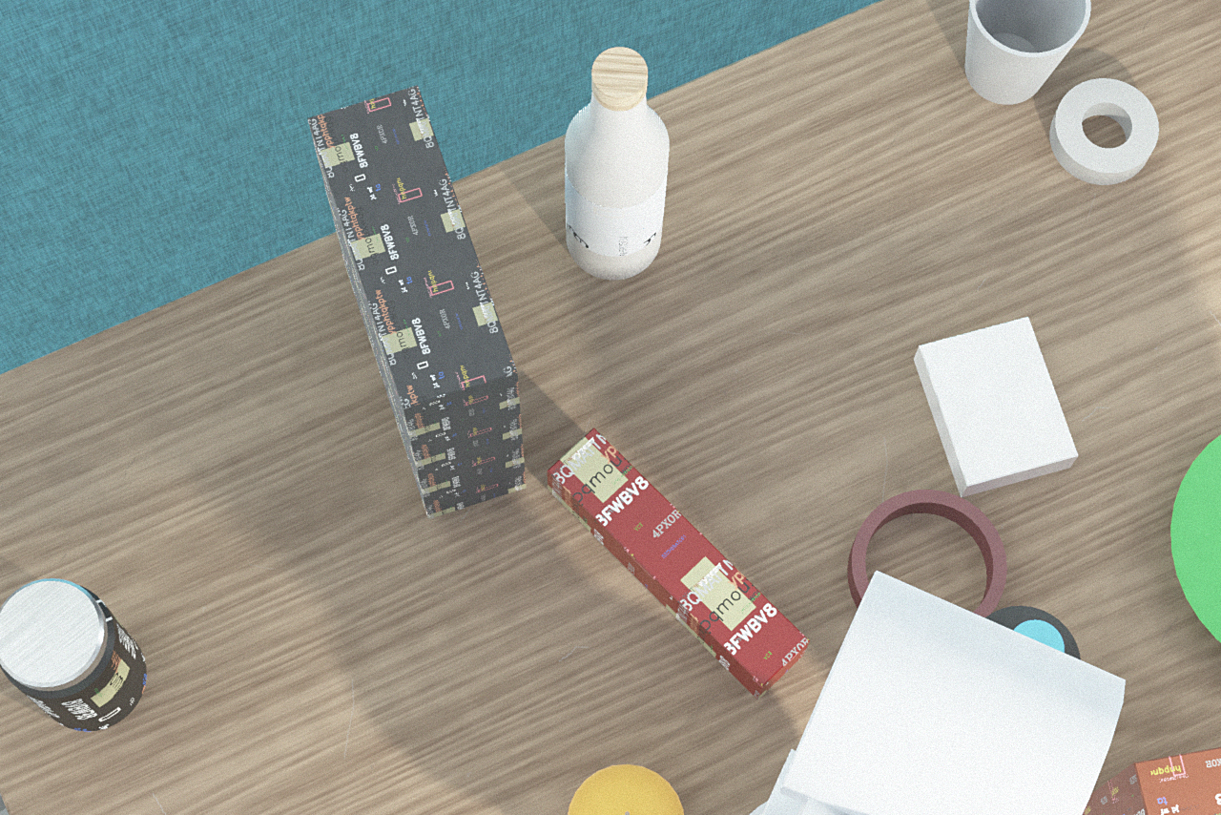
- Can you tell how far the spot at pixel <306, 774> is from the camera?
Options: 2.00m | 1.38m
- 1.38m
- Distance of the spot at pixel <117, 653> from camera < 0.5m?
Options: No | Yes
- No
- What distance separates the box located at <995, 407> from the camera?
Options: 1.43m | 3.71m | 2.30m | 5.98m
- 1.43m
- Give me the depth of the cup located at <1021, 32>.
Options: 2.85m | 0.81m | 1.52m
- 1.52m
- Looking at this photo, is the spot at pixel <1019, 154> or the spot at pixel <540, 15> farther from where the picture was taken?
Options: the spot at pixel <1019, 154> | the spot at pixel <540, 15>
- the spot at pixel <540, 15>
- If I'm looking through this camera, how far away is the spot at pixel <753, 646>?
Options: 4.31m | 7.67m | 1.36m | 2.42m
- 1.36m
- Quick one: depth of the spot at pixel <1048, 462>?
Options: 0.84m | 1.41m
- 1.41m
